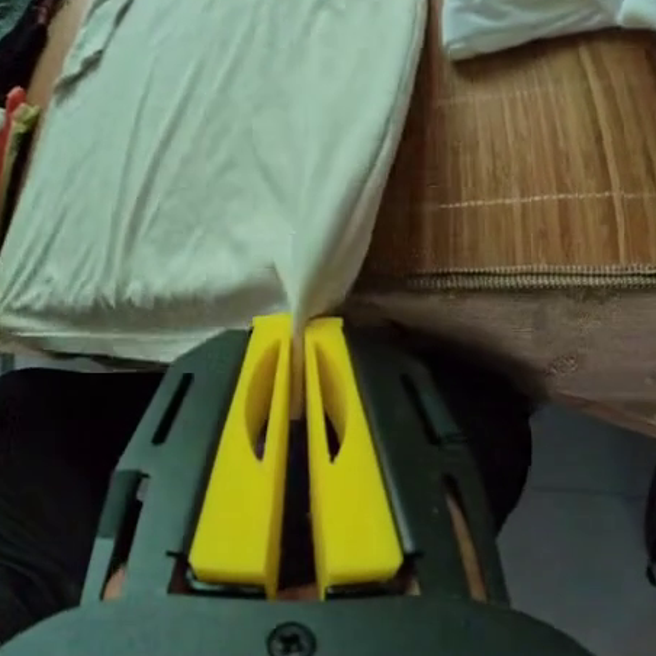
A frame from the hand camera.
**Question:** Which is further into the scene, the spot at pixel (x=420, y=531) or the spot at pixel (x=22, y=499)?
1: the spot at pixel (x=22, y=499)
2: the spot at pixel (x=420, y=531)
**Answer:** 1

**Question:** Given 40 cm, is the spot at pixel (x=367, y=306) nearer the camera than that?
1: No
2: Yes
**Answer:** 2

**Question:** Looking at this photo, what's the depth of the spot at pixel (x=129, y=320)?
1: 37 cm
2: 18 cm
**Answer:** 1

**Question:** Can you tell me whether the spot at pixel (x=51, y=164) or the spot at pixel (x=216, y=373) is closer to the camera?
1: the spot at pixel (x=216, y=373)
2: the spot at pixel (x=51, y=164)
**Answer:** 1

